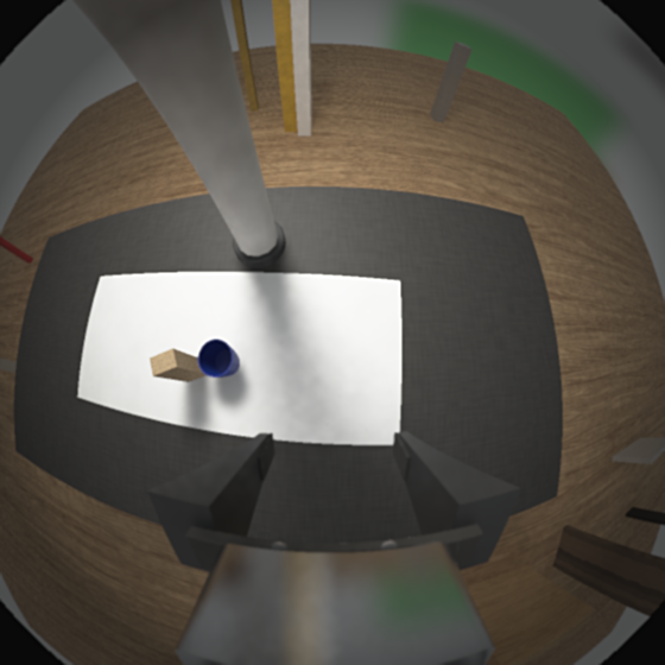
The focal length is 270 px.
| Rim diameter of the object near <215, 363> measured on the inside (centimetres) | 5.0 |
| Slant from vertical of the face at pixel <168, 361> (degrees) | 89 |
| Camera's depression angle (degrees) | 76 |
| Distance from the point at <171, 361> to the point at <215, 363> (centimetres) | 9.8 |
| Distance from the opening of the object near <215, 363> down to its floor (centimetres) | 4.8 |
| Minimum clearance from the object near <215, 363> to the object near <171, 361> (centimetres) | 0.9 |
